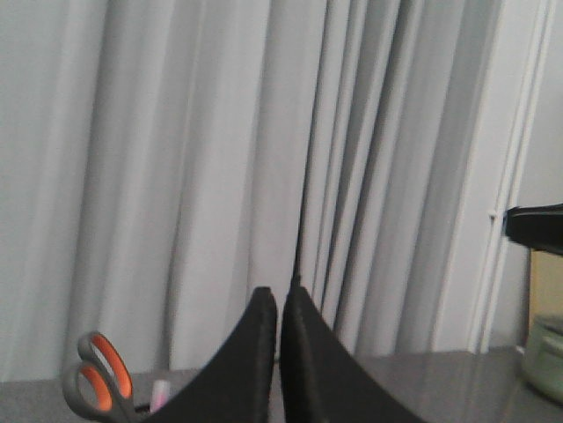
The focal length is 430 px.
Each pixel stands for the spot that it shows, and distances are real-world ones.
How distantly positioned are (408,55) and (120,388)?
782mm

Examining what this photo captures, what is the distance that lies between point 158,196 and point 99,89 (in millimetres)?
173

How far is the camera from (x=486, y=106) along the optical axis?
1.046 meters

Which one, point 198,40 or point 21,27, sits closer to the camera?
point 21,27

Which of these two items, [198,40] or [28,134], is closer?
[28,134]

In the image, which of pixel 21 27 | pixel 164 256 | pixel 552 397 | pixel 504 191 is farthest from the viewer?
pixel 504 191

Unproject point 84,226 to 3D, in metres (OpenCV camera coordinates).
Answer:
(-0.291, 0.047, 0.644)

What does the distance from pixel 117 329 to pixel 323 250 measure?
1.278 ft

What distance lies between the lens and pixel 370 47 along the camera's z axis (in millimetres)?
858

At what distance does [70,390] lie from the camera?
0.329 metres

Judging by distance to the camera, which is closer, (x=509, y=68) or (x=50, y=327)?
(x=50, y=327)

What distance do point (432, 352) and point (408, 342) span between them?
6.5 cm

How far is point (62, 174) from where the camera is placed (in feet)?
1.874

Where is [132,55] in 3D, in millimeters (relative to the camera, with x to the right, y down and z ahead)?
(-218, -200, 635)

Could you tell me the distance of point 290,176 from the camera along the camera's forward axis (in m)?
0.802

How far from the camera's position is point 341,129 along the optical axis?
2.707ft

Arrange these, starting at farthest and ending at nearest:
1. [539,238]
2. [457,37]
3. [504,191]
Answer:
[504,191] > [457,37] > [539,238]

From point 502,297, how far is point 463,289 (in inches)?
6.04

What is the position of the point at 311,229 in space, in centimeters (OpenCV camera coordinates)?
(5.7, 6.8, 82.4)

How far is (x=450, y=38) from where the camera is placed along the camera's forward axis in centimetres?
94.8

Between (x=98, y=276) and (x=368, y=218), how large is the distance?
20.44 inches

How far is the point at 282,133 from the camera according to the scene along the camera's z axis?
2.578 ft

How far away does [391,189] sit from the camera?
946 mm
